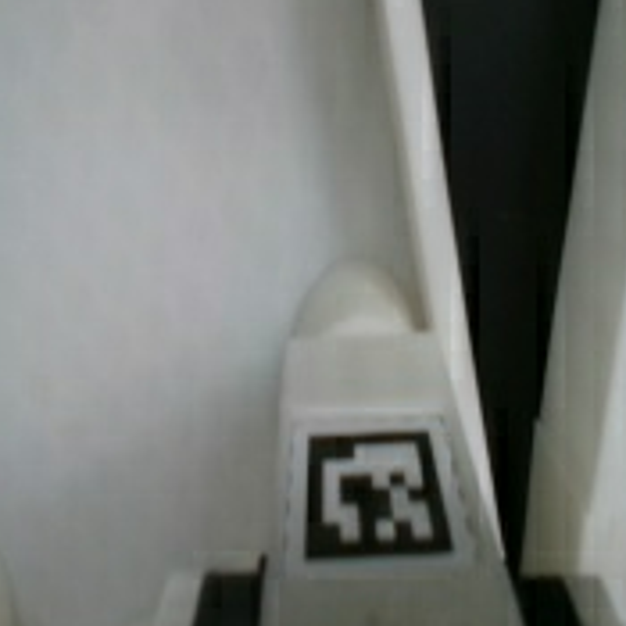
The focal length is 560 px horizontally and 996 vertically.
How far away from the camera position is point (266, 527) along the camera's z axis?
15.4 cm

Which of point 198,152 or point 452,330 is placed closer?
point 452,330

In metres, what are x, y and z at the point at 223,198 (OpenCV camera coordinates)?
(-0.022, -0.016, 0.138)

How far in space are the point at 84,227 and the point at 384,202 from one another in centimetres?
7.3

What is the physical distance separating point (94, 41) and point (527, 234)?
0.351 feet

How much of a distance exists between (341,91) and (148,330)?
59 mm

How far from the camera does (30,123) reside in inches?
5.34

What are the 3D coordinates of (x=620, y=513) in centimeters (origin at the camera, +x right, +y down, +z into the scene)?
(6.8, 2.5, 12.3)

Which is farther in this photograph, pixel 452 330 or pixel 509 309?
pixel 509 309

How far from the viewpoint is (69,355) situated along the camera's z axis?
14.6cm

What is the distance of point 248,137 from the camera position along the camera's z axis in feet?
0.444

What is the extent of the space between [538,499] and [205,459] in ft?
0.289

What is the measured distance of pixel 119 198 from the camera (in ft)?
0.454

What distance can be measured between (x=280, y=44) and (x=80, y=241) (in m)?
0.056

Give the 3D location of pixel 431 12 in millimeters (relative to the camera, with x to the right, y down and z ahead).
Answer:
(28, -40, 131)

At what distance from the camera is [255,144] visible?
136mm

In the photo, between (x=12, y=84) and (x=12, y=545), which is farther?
(x=12, y=545)

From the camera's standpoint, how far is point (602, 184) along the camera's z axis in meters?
0.126

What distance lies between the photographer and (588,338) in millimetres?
127

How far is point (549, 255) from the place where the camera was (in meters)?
0.142
